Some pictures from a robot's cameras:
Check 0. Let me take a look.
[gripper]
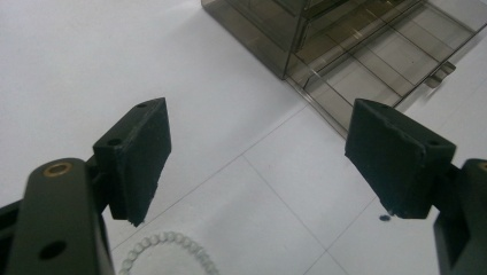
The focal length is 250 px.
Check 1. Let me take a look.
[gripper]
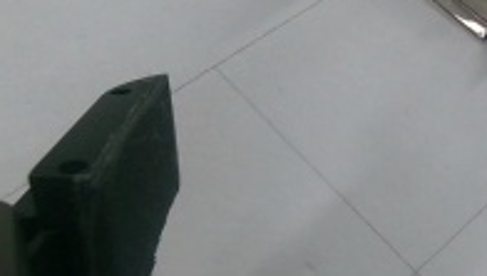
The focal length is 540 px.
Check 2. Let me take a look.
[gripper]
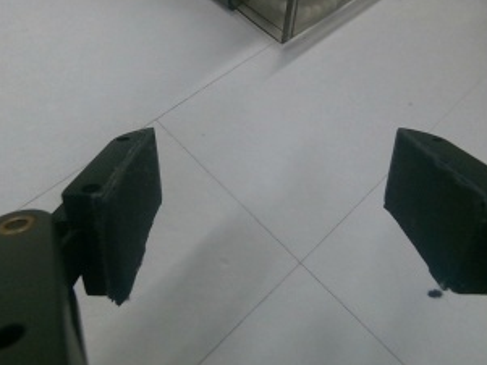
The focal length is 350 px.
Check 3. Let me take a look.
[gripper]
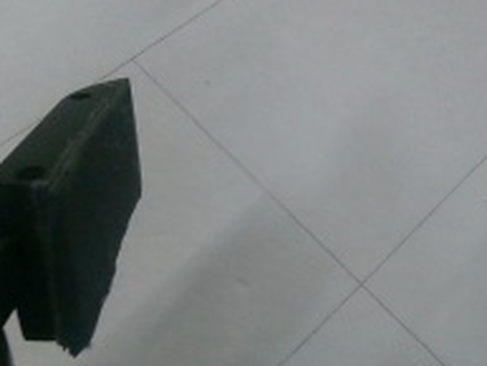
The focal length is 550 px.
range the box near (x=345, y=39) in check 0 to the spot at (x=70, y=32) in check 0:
11 in
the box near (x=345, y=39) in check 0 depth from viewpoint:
10 in
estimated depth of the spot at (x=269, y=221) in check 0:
7 in
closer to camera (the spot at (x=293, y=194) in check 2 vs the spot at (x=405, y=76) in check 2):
the spot at (x=293, y=194) in check 2
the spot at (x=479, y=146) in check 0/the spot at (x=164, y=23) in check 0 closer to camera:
the spot at (x=479, y=146) in check 0
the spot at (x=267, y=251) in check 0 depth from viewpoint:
7 in
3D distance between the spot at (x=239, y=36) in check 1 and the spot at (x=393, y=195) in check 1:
3 in
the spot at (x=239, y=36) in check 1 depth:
7 in
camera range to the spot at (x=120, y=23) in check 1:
8 in
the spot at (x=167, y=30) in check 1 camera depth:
8 in
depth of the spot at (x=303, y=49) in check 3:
7 in
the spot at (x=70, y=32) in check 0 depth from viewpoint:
10 in
